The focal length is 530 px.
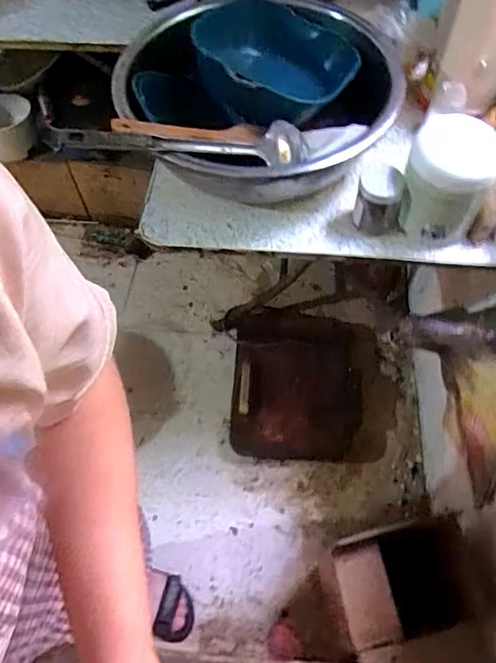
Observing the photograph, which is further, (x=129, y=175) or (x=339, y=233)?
(x=129, y=175)

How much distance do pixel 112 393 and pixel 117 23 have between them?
96.4cm

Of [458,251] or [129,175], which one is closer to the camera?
[458,251]

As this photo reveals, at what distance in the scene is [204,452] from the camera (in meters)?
1.40

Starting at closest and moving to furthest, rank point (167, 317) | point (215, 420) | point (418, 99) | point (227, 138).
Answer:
point (227, 138)
point (418, 99)
point (215, 420)
point (167, 317)

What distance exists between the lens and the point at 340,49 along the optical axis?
2.669ft

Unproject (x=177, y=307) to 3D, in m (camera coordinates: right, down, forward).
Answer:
(-0.212, -0.084, 1.636)

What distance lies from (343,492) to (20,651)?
93.0 cm

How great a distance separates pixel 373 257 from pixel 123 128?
1.236ft

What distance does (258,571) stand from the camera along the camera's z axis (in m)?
1.27

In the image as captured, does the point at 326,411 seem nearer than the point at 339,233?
No

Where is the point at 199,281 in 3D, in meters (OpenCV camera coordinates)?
(-0.146, -0.163, 1.638)

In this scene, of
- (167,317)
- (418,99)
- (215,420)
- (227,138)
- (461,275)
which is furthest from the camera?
(167,317)

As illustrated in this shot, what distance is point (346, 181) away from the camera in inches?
31.39

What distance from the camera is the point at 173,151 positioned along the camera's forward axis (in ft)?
2.16

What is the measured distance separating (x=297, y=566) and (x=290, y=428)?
286 mm

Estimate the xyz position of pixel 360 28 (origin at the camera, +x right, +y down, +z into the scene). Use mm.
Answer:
(187, -500, 801)

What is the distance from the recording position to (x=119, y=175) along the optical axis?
1.52 m

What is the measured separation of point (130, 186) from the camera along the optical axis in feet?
5.13

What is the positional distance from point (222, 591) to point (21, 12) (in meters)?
1.40

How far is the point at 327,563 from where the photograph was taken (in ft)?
4.14

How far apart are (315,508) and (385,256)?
77.2 centimetres

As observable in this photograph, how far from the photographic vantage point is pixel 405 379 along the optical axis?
1458 mm
